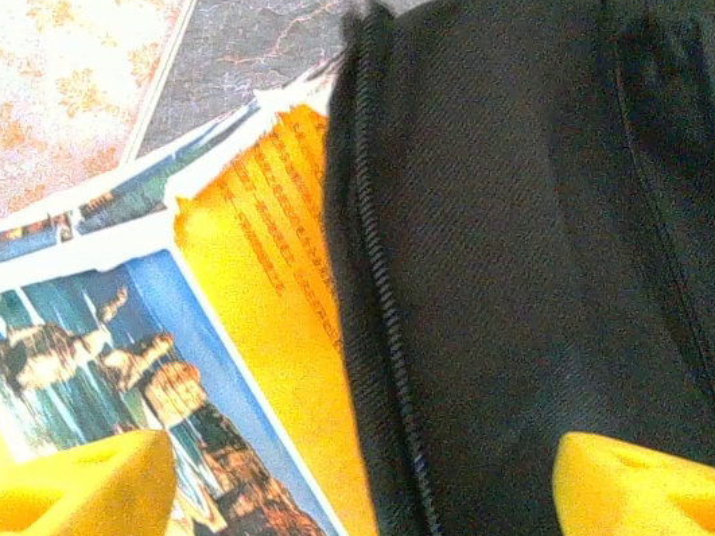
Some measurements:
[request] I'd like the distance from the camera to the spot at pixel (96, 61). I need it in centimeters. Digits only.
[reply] 60.0
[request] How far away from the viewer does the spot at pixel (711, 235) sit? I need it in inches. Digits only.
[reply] 8.1
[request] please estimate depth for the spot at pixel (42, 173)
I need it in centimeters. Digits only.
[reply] 59.6
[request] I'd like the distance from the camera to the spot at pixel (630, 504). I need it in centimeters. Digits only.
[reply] 6.9
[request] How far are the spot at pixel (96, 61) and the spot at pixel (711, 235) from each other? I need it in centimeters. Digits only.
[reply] 63.3
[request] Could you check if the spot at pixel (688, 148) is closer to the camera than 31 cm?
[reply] yes
